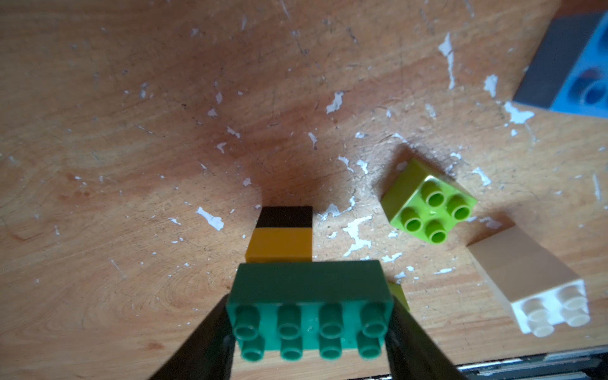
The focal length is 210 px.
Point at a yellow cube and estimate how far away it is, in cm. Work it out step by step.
Location: (279, 244)
Endpoints: (252, 234), (312, 234)
Span in the image = 312 - 252 = 60 px
Real span ≈ 3.2 cm
Distance = focal length * real span / span in the image = 210 * 3.2 / 60 = 11.2 cm
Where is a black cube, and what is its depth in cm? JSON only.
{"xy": [284, 217], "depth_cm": 12.4}
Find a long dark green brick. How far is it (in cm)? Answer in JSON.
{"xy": [307, 289], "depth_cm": 8.5}
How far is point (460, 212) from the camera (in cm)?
10.8
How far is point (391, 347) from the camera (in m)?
0.079
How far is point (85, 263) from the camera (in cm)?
16.0
